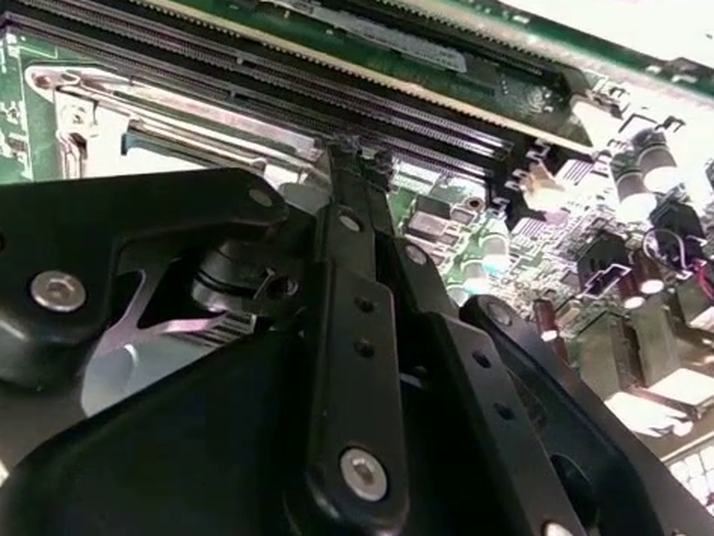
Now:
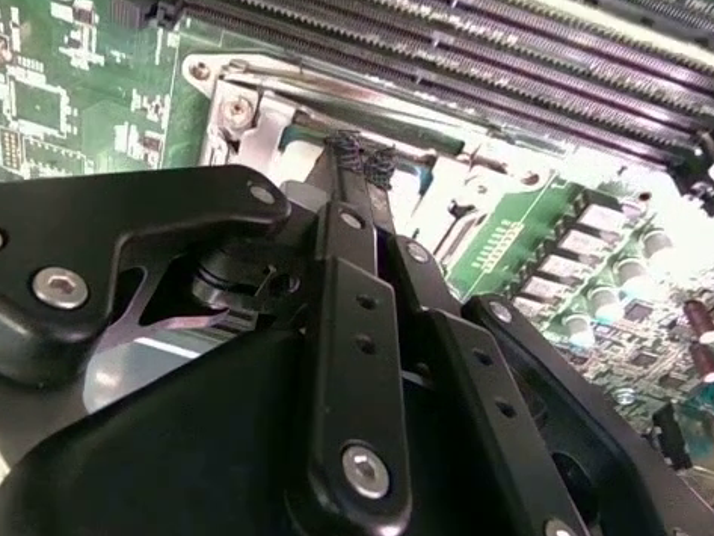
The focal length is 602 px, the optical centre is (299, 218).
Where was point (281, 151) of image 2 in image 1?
[124, 155]
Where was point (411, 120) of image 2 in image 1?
[239, 128]
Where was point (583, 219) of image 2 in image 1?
[412, 225]
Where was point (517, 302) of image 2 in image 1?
hidden
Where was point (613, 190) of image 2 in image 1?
[445, 197]
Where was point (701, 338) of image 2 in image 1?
[543, 337]
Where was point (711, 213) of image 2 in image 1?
[510, 227]
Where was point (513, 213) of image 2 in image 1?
hidden
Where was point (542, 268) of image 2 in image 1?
hidden
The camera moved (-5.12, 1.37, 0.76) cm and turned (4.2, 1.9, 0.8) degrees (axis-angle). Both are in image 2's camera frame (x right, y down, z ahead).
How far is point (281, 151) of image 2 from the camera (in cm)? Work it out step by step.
Same point in image 1: (124, 155)
Lens distortion: small
Without the rotation = (124, 155) rotated by (-4.2, -1.9, -0.8) degrees = (102, 202)
Parallax in x = 102 − 281 = -179 px
Pixels from centre = 102 − 299 = -197 px
Depth = (focal length × move right − pixels from centre × move ahead) / parallax = (602 × (-5.12) − (-197) × 0.76) / (-179) = (-3082.24 − (-149.72)) / (-179) = -2932.52 / (-179) = 16.4 cm
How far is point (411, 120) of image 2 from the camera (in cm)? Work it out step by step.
Same point in image 1: (239, 128)
Lens distortion: small
Without the rotation = (239, 128) rotated by (-4.2, -1.9, -0.8) degrees = (218, 173)
Parallax in x = 218 − 411 = -193 px
Pixels from centre = 218 − 299 = -81 px
Depth = (focal length × move right − pixels from centre × move ahead) / parallax = (602 × (-5.12) − (-81) × 0.76) / (-193) = (-3082.24 − (-61.56)) / (-193) = -3020.68 / (-193) = 15.7 cm
